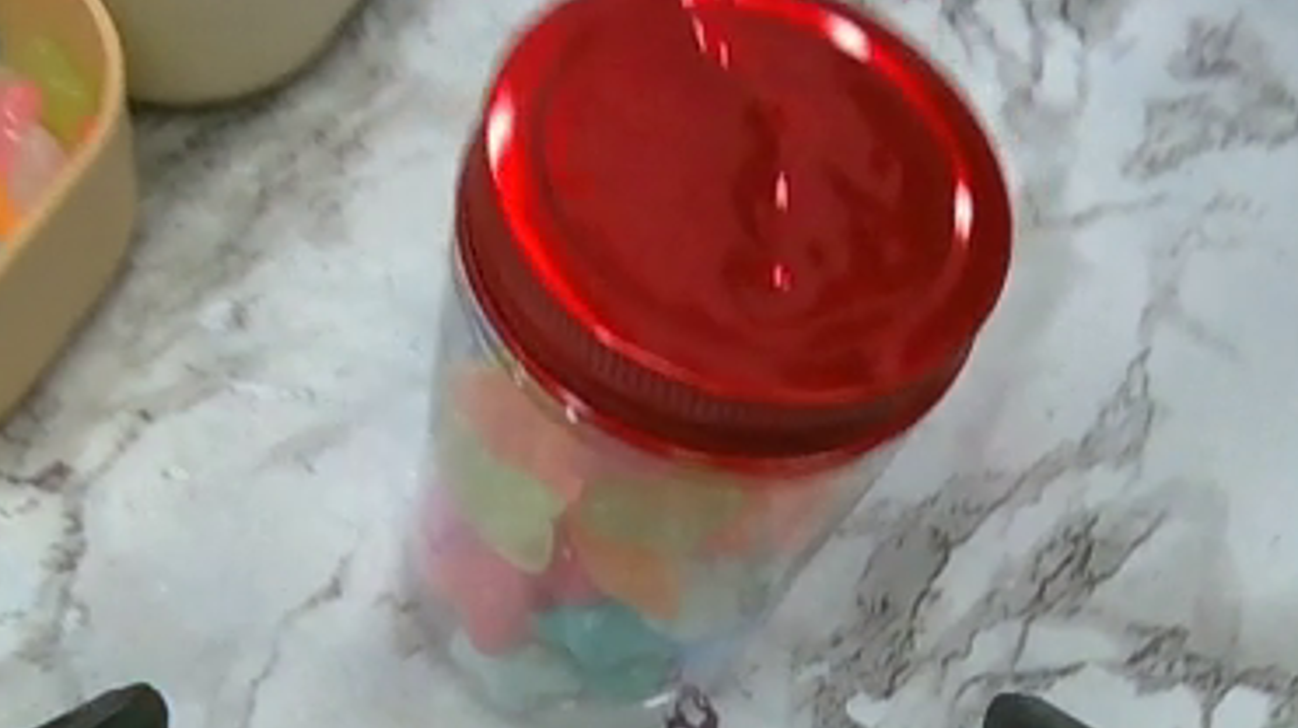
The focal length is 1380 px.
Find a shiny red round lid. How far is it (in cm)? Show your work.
Pixel: (736, 211)
Endpoints: (491, 96), (973, 337)
Size in pixels = sqrt((973 - 491)^2 + (337 - 96)^2) = 539 px
Physical size ≈ 5.9 cm
Depth = focal length * physical size / size in pixels = 1380 * 5.9 / 539 = 15.1 cm
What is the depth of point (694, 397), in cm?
14.3
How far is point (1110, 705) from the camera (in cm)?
27.3
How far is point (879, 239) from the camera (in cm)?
15.3
